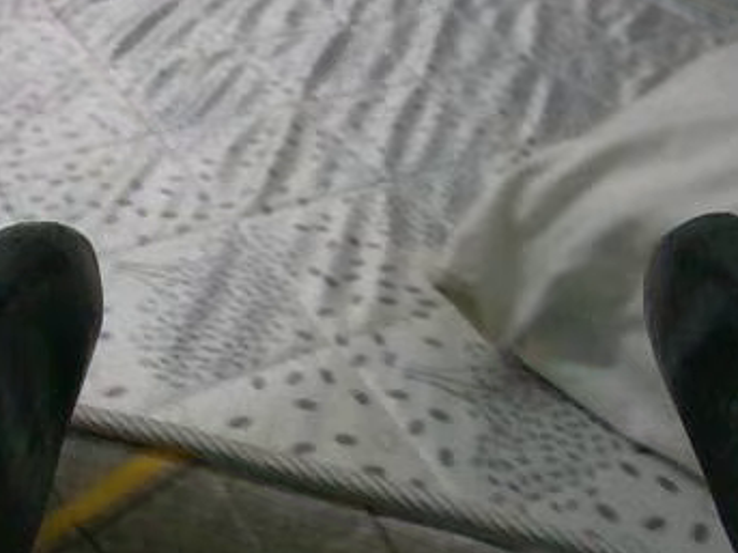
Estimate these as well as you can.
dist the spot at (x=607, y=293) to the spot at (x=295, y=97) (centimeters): 28.9
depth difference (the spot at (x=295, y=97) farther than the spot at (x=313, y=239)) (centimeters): 11.8
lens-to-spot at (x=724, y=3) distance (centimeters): 76.9
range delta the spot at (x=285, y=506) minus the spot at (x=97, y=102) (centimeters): -20.0
